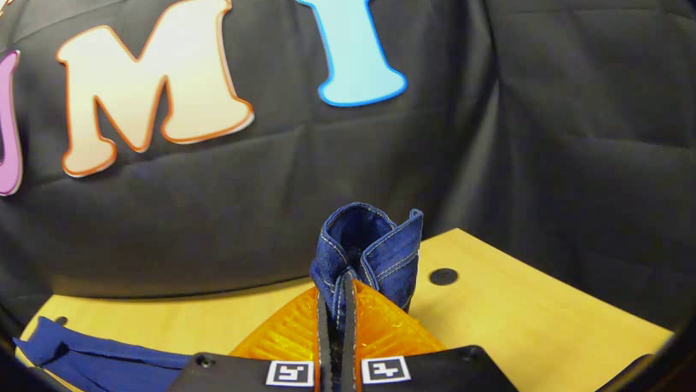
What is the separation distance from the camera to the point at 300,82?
469mm

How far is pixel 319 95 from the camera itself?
1.590ft

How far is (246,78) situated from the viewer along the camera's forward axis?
0.43 metres

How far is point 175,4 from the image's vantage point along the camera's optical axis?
0.32m

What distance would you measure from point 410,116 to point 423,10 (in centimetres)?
32.8

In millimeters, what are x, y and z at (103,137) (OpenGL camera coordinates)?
(-456, 106, -342)

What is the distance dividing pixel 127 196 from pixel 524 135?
3.060ft

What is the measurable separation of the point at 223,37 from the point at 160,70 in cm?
13.9

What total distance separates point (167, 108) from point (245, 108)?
0.15 m

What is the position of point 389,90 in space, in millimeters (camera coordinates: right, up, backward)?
(91, 251, -536)

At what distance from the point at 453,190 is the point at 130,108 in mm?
803

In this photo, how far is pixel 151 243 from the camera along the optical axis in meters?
0.45

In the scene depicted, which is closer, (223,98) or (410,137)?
(223,98)

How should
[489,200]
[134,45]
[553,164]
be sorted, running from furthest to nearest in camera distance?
[489,200] > [553,164] > [134,45]

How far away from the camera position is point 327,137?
0.52 metres

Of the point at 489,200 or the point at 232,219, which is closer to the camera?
the point at 232,219

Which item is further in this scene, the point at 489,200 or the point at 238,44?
the point at 489,200

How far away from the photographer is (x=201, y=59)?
38.2cm

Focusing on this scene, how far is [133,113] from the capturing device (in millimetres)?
362

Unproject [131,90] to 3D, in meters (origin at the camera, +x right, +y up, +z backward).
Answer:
(-0.400, 0.207, -0.346)

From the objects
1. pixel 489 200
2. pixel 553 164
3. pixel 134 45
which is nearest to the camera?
pixel 134 45

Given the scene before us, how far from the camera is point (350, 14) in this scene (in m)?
0.46

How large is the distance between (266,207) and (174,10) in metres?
0.49
